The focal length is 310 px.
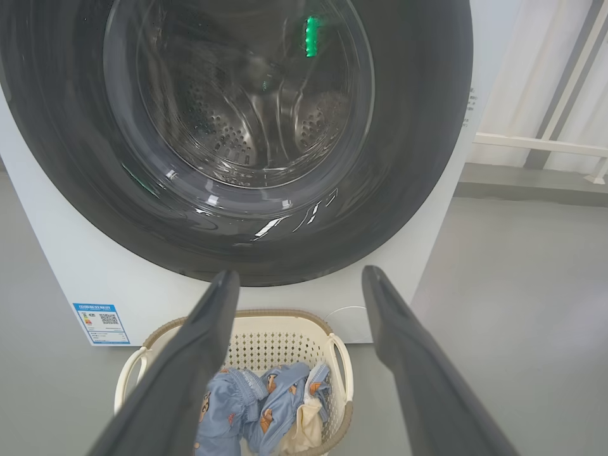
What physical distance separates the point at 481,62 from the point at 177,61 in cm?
34.4

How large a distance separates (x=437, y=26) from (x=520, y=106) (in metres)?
1.24

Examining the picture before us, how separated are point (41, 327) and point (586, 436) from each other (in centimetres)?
101.4

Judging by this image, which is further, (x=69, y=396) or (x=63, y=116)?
(x=69, y=396)

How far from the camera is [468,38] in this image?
11.04 inches

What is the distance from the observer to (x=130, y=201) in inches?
15.09

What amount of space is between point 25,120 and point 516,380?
33.39 inches

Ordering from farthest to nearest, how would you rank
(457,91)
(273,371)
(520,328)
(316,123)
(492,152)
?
(492,152)
(520,328)
(273,371)
(316,123)
(457,91)

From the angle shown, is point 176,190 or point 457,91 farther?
point 176,190

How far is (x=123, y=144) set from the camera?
14.55 inches

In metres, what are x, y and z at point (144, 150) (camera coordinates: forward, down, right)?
(0.390, -0.097, -0.198)

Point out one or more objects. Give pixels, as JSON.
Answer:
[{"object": "glass", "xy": [246, 114]}]

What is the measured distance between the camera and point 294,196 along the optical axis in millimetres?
442

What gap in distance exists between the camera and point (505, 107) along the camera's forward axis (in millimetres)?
1225

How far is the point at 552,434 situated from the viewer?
20.17 inches

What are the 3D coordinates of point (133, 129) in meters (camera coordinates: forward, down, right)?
(0.374, -0.118, -0.205)

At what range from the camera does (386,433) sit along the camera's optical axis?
50.4 centimetres

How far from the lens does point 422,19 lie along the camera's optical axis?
0.28 meters
